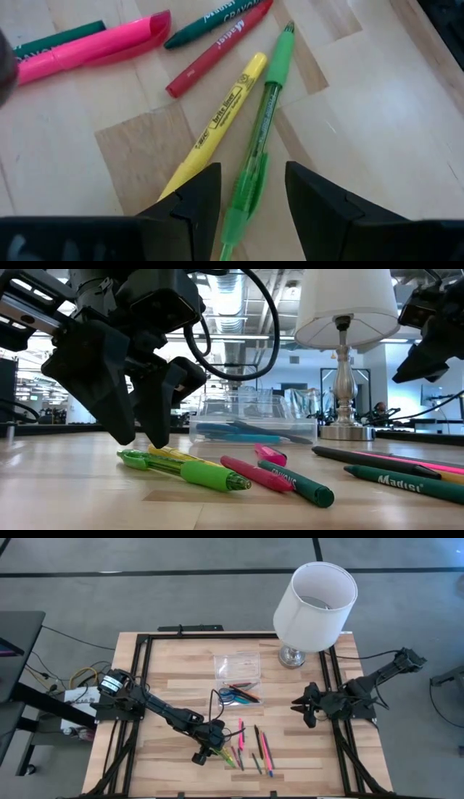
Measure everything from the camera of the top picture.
If I'm looking through this camera, how far away is the green pen seen at (255, 156)?
Answer: It's 12.2 centimetres away.
Report the green pen seen at (255, 156)'s offset above or below the gripper's aim line in the tool frame.
Answer: 0.2 centimetres up relative to the gripper axis.
